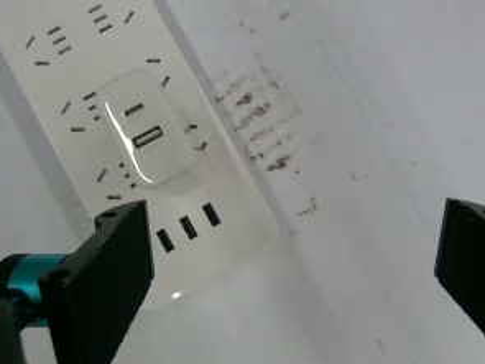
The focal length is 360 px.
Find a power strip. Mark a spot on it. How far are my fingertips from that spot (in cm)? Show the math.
Where the fingertips would meet: pixel (284, 218), depth ~ 11.2 cm
Power strip: pixel (137, 134), depth ~ 13.1 cm
Forward = object depth - fingertip depth = 13.1 - 11.2 = 1.9 cm
Right of the fingertips ~ -5.2 cm
Down from the fingertips ~ -3.0 cm
Total distance = sqrt(forward**2 + right**2 + down**2) = sqrt(1.9**2 + (-5.2)**2 + (-3.0)**2) = 6.3 cm
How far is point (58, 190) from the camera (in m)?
0.22
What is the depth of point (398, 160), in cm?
22.4
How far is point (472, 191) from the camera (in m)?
0.22
